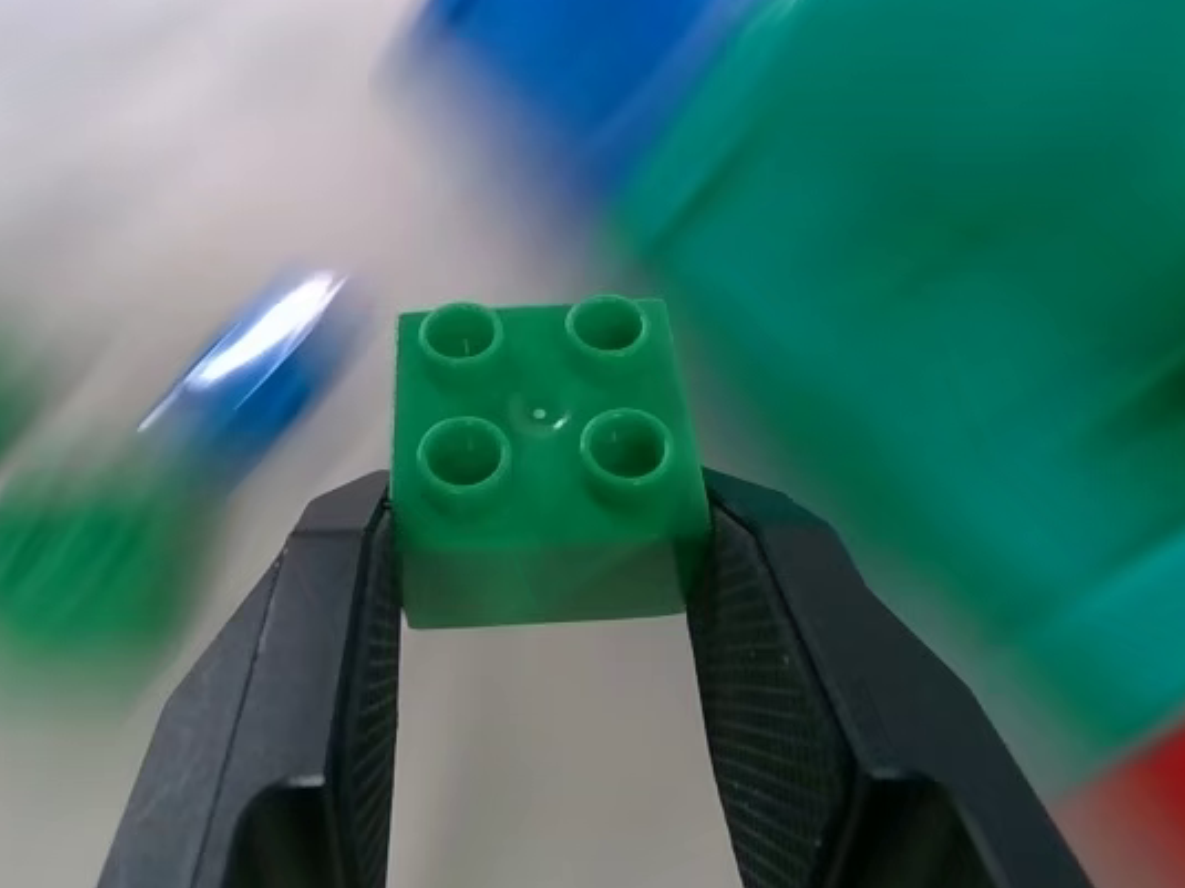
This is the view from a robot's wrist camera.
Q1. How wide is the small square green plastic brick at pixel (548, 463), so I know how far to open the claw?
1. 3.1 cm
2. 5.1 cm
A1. 1

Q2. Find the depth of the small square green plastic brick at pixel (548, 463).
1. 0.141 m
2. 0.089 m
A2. 2

